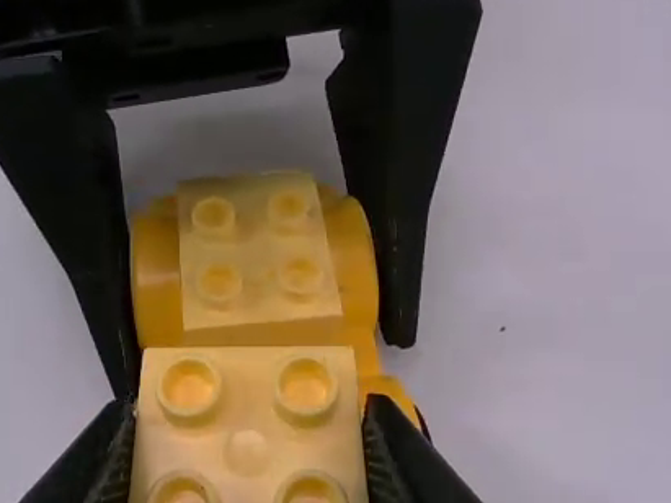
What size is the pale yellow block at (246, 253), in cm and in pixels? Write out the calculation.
Actual size: about 3.0 cm
Edges: (179, 256), (329, 250)
Size in pixels = sqrt((329 - 179)^2 + (256 - 250)^2) = 150 px
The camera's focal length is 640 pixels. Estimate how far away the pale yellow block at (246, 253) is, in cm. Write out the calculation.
Depth = focal length * actual size / size in pixels = 640 * 3.0 / 150 = 12.8 cm
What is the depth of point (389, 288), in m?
0.143
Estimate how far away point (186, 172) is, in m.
0.197
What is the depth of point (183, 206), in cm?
13.6
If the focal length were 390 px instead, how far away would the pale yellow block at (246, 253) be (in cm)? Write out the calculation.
Depth = focal length * actual size / size in pixels = 390 * 3.0 / 150 = 7.8 cm
